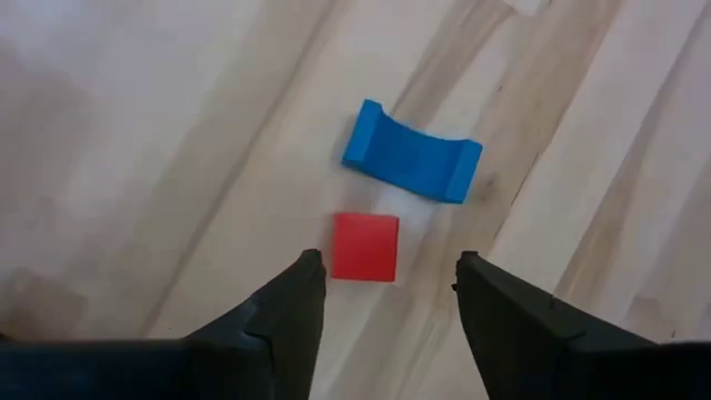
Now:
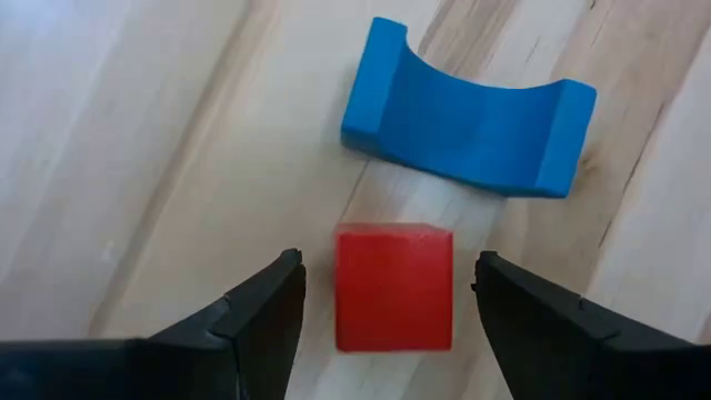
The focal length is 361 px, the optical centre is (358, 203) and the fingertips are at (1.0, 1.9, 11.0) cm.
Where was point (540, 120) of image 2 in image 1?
[451, 160]
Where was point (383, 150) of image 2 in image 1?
[366, 170]
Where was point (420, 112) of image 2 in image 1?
[388, 150]
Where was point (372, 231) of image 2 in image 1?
[356, 216]
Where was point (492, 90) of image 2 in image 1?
[430, 139]
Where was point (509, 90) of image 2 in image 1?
[440, 140]
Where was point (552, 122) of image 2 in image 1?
[457, 162]
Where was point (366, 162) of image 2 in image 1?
[356, 175]
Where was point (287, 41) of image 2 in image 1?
[313, 99]
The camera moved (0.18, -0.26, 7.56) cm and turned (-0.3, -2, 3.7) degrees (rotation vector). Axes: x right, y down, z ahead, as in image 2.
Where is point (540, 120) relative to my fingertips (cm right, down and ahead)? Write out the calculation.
In image 1: (451, 160)
Lens distortion: small
Without the rotation = (451, 160) rotated by (0.3, 2, -3.7) degrees = (462, 151)
Parallax in x = 462 - 540 = -78 px
Pixels from centre = 462 - 358 = 104 px
Depth = (focal length * move right - pixels from centre * move ahead) / parallax = (361 * 0.18 - 104 * 7.56) / (-78) = (64.98 - 786.24) / (-78) = -721.26 / (-78) = 9.2 cm
Right of the camera = (x - centre x) * depth / focal length = (540 - 358) * 9.2 / 361 = 4.6 cm
Down from the camera = (y - centre y) * depth / focal length = (120 - 203) * 9.2 / 361 = -2.1 cm
From the fingertips = (right, down, depth) - fingertips = (4.6, -2.1, 9.2) - (1.0, 1.9, 11.0) = (3.6, -4.0, -1.8) cm
Between the fingers? no
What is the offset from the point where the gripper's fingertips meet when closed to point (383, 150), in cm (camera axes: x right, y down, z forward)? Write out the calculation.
In image 1: (366, 170)
Lens distortion: small
Without the rotation = (366, 170) rotated by (0.3, 2, -3.7) degrees = (376, 167)
Parallax in y = 167 - 150 = 17 px
Pixels from centre = 167 - 203 = -36 px
Depth = (focal length * move down - pixels from centre * move ahead) / parallax = (361 * (-0.26) - (-36) * 7.56) / 17 = (-93.86 - (-272.16)) / 17 = 178.3 / 17 = 10.5 cm
Right of the camera = (x - centre x) * depth / focal length = (383 - 358) * 10.5 / 361 = 0.7 cm
Down from the camera = (y - centre y) * depth / focal length = (150 - 203) * 10.5 / 361 = -1.5 cm
From the fingertips = (right, down, depth) - fingertips = (0.7, -1.5, 10.5) - (1.0, 1.9, 11.0) = (-0.3, -3.4, -0.5) cm
Between the fingers? no
